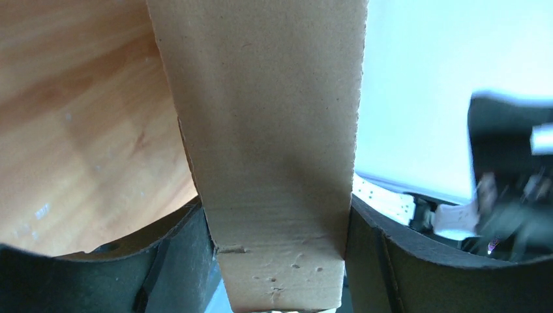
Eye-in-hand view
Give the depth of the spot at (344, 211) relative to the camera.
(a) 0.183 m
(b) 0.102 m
b
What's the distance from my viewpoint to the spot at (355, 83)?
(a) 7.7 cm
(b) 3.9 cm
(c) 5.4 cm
a
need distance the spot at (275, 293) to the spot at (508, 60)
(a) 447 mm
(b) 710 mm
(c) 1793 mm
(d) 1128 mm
b
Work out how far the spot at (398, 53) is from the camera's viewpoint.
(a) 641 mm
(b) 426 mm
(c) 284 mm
a
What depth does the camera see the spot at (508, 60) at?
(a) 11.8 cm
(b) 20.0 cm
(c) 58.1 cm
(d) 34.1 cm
c
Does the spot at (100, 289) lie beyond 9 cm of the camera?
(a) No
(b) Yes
a
